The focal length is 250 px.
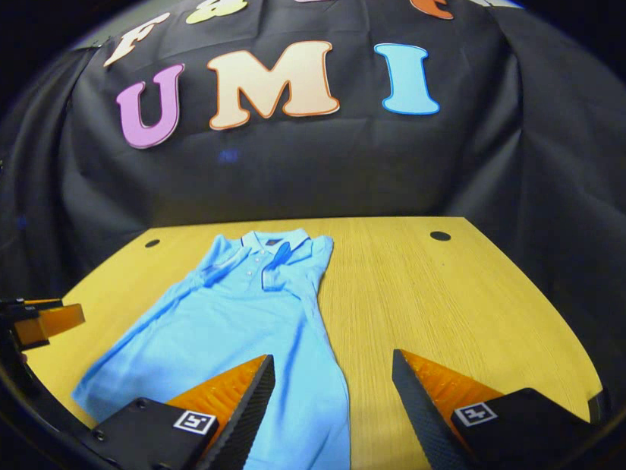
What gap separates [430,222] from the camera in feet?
2.117

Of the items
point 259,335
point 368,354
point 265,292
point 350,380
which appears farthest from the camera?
point 265,292

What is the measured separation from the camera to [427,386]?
0.271 feet

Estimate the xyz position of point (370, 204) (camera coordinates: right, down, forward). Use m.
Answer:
(0.167, -0.102, 0.690)

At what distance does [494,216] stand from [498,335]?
2.053 feet

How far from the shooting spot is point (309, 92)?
0.536 metres

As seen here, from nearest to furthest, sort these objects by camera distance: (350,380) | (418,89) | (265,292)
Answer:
(350,380) < (265,292) < (418,89)

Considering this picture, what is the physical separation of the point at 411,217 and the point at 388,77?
1.583 ft

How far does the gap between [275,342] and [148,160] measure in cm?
70.5

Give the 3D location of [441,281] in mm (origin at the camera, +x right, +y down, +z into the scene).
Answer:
(232, 92, 387)

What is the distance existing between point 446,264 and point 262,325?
373 millimetres

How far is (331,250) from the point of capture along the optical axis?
526mm

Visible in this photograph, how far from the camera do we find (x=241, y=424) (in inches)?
2.58

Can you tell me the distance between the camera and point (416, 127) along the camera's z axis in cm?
57.2

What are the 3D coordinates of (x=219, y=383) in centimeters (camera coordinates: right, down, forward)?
(-4.9, 8.3, 9.3)

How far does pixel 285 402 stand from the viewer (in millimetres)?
209

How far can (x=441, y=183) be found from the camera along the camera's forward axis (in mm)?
650

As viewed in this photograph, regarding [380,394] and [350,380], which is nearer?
[380,394]

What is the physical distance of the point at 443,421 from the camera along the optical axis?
0.054 m

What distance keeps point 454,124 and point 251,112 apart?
1.876ft

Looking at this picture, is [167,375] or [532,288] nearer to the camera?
[167,375]

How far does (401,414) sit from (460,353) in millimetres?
124

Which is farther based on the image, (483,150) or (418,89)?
(483,150)
